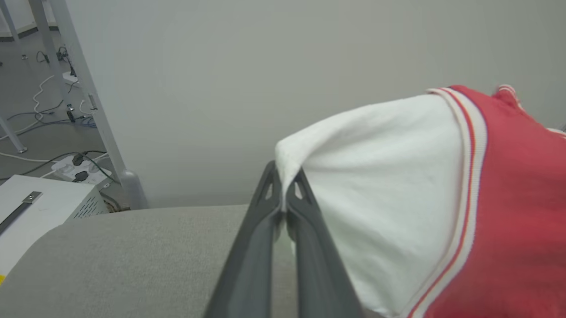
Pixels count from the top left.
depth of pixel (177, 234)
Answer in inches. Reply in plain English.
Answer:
From the lens, pixel (177, 234) is about 14.5 in away.
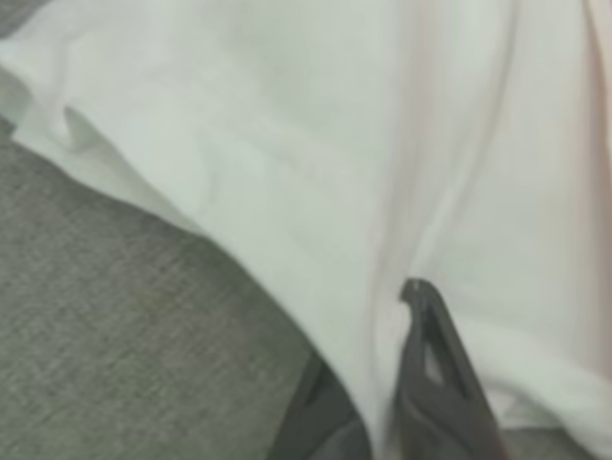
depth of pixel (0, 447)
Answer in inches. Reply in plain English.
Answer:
From the lens, pixel (0, 447) is about 3.5 in away.
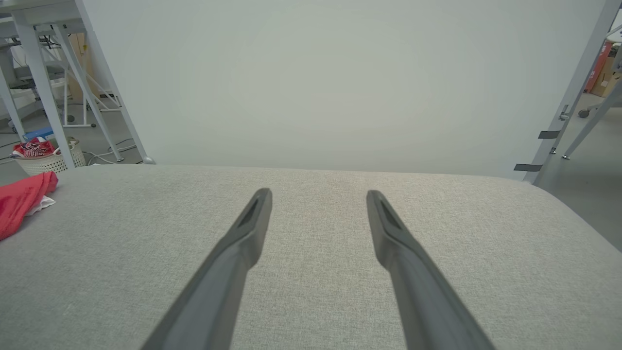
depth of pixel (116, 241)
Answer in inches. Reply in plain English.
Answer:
From the lens, pixel (116, 241) is about 12.4 in away.
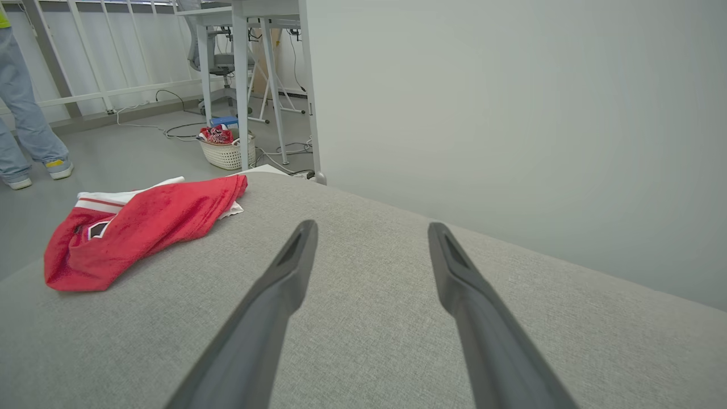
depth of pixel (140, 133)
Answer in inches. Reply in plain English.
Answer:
From the lens, pixel (140, 133) is about 85.9 in away.
